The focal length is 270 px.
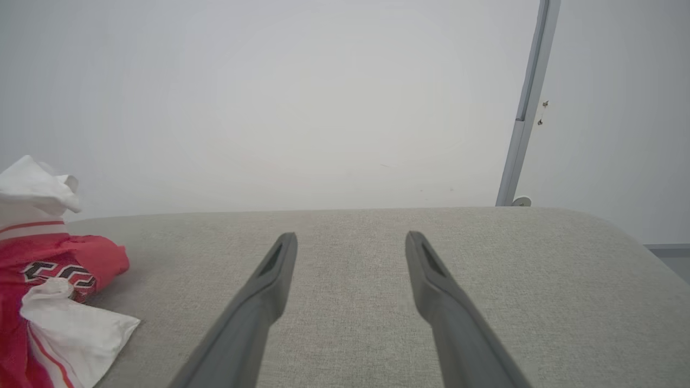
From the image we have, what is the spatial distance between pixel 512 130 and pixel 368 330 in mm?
502

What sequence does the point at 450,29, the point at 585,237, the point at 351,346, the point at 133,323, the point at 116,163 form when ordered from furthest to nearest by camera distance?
the point at 116,163 → the point at 450,29 → the point at 585,237 → the point at 133,323 → the point at 351,346

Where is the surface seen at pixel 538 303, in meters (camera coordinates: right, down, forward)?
(0.199, 0.113, 0.274)

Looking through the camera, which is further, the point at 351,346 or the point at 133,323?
the point at 133,323

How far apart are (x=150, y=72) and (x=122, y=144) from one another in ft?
0.643

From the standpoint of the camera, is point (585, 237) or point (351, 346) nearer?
point (351, 346)

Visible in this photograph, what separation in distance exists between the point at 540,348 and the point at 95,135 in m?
0.872

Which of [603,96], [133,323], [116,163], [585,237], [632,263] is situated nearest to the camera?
[133,323]

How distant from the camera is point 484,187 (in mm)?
607

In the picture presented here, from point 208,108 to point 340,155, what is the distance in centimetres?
29.1

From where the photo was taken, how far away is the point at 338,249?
1.203 feet

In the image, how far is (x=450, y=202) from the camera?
0.627m

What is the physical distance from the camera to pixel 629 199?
2.187 feet

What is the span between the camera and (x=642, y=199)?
0.664 m

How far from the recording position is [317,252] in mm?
363

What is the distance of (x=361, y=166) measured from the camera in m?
0.599

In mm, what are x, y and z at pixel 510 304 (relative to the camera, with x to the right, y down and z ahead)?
(170, 114, 276)

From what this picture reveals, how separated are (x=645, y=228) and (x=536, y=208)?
0.566 metres

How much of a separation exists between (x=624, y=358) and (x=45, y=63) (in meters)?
1.006

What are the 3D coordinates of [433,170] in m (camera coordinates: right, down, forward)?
(0.195, -0.052, 0.595)

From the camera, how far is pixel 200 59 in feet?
1.678

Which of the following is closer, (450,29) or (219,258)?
(219,258)

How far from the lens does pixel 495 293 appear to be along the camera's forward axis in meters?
0.287
